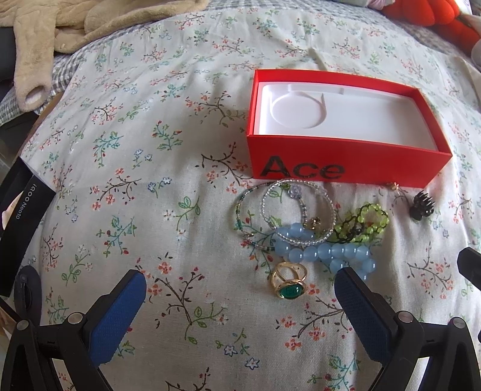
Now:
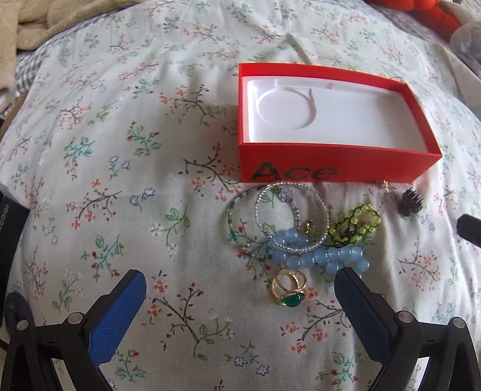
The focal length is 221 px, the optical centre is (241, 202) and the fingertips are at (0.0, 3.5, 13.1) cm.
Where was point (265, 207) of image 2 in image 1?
[272, 201]
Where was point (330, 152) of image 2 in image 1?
[334, 147]
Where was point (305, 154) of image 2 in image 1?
[310, 148]
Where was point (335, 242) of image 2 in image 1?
[341, 240]
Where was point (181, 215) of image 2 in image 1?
[193, 204]
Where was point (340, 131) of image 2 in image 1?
[348, 131]
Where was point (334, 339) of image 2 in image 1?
[332, 340]
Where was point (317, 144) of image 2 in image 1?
[320, 138]
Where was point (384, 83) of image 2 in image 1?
[396, 89]
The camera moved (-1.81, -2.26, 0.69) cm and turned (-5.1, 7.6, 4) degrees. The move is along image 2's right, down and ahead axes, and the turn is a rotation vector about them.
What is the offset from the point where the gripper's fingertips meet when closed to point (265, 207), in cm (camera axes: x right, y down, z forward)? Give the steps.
Same point in image 1: (272, 201)
Lens distortion: small
Without the rotation = (272, 201) rotated by (5.1, -7.6, -4) degrees = (242, 180)
Shift in y = 180 - 207 = -27 px
Pixels from centre = 180 - 202 = -22 px
Depth = (focal length * move down - pixels from centre * move ahead) / shift = (221 * (-2.26) - (-22) * 0.69) / (-27) = (-499.46 - (-15.18)) / (-27) = -484.28 / (-27) = 17.9 cm
Right of the camera = (x - centre x) * depth / focal length = (265 - 241) * 17.9 / 221 = 1.9 cm
Down from the camera = (y - centre y) * depth / focal length = (207 - 202) * 17.9 / 221 = 0.4 cm
From the fingertips = (right, down, depth) - fingertips = (1.9, 0.4, 17.9) - (0.0, 3.5, 13.1) = (1.9, -3.1, 4.8) cm
Between the fingers? no
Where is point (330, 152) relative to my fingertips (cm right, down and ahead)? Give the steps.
Same point in image 1: (334, 147)
Lens distortion: small
Without the rotation = (334, 147) rotated by (5.1, -7.6, -4) degrees = (299, 123)
Shift in x = 299 - 330 = -31 px
Pixels from centre = 299 - 241 = 58 px
Depth = (focal length * move right - pixels from centre * move ahead) / shift = (221 * (-1.81) - 58 * 0.69) / (-31) = (-400.01 - 40.02) / (-31) = -440.03 / (-31) = 14.2 cm
Right of the camera ~ 6.2 cm
Down from the camera ~ -3.4 cm
From the fingertips = (right, down, depth) - fingertips = (6.2, -3.4, 14.2) - (0.0, 3.5, 13.1) = (6.2, -6.9, 1.1) cm
Between the fingers? no
